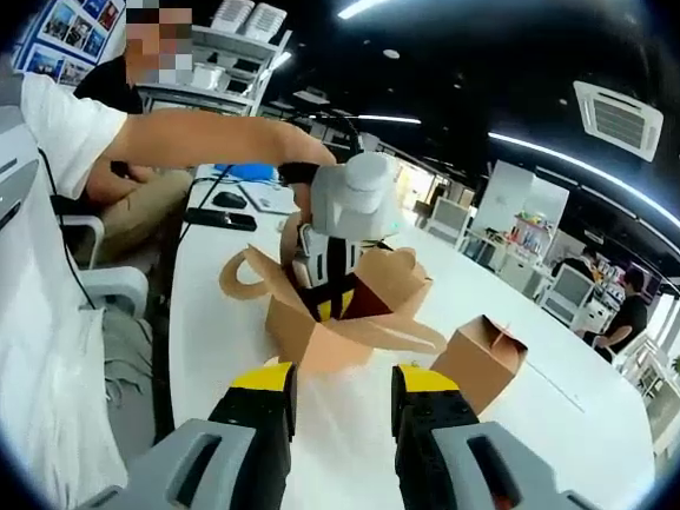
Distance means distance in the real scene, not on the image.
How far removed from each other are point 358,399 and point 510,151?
17.506 feet

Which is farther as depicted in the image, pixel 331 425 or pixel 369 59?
pixel 369 59

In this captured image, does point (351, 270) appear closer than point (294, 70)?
Yes

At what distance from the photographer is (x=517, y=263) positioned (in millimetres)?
2505

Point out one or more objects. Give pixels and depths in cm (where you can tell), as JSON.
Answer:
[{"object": "seated person", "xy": [70, 154]}, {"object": "white table", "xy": [528, 437]}, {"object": "chair", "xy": [11, 260]}, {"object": "closed box", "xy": [488, 361], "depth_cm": 22.4}]

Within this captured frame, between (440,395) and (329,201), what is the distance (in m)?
0.161

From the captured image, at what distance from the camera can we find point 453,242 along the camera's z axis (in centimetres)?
267.3

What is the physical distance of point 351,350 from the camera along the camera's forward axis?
0.246 m

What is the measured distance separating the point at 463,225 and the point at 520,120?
6.444 ft

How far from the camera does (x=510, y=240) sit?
3.019 meters

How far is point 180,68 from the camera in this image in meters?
1.306

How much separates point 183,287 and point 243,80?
3702 mm

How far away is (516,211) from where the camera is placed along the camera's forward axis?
3.957 m

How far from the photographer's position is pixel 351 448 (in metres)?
0.170

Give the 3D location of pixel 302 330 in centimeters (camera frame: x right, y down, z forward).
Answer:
(-3.4, 6.8, 21.5)

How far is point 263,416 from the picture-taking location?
0.068 metres

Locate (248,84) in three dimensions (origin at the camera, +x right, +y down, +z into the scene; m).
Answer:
(-1.366, -2.502, 2.838)

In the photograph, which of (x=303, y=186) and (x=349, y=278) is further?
(x=349, y=278)
